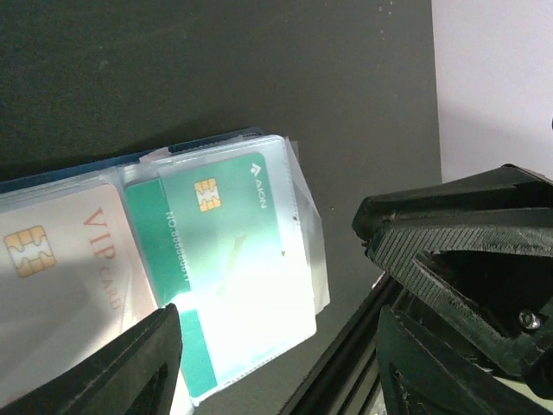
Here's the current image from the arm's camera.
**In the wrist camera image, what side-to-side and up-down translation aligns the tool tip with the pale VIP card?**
Left 0.057 m / up 0.020 m

